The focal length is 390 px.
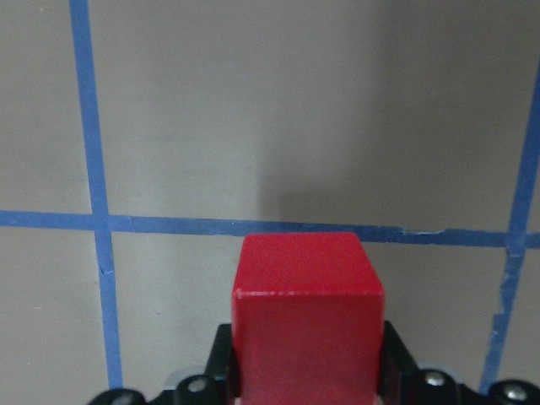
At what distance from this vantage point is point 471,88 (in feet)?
0.659

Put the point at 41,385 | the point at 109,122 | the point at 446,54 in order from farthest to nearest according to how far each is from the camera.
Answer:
1. the point at 41,385
2. the point at 109,122
3. the point at 446,54

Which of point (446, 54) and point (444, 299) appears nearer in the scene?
point (446, 54)

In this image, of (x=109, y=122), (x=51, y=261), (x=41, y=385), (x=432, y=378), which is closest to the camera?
(x=432, y=378)

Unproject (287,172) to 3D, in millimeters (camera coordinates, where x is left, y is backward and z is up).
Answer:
(-8, -219, 18)

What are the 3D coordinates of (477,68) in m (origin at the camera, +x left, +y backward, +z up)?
(-0.104, -0.198, 0.069)

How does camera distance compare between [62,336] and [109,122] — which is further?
[62,336]

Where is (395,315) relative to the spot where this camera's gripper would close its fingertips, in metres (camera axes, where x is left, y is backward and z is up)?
(-0.062, -0.077, -0.010)

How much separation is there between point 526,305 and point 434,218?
0.256ft

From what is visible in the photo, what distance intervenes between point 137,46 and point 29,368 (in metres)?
0.225

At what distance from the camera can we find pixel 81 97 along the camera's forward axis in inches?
8.53

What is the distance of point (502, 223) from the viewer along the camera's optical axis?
21.8 cm

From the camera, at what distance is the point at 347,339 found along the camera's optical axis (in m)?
0.131

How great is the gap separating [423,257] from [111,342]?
20.3 cm

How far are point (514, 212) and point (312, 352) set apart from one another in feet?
0.503

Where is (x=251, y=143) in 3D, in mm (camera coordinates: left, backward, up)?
(12, -217, 34)

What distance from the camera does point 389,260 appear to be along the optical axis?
8.98 inches

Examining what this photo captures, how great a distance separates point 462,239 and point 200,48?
0.585 feet

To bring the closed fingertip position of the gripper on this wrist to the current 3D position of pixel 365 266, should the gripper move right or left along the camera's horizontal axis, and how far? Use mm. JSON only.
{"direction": "right", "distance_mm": 21}

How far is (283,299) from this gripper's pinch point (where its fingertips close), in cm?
4.4

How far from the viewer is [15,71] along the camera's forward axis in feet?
0.707

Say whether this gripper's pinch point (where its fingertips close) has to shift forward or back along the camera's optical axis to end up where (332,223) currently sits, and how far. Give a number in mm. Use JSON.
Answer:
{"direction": "forward", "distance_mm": 65}

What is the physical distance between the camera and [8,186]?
23.3 cm

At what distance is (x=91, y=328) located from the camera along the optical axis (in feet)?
0.836

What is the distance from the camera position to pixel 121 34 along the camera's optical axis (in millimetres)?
206

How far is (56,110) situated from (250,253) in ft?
0.493

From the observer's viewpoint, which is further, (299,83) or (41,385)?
(41,385)
